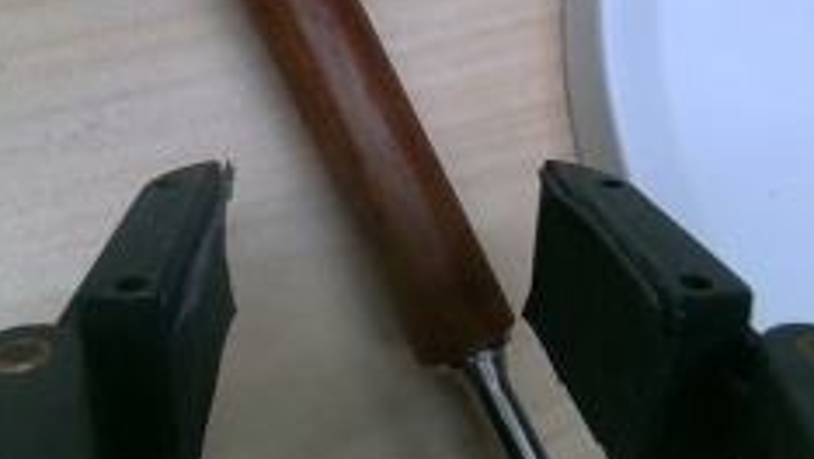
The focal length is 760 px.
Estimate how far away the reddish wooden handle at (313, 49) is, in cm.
12.2
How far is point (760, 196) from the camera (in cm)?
13.1
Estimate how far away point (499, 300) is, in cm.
11.9
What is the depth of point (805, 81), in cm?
13.6
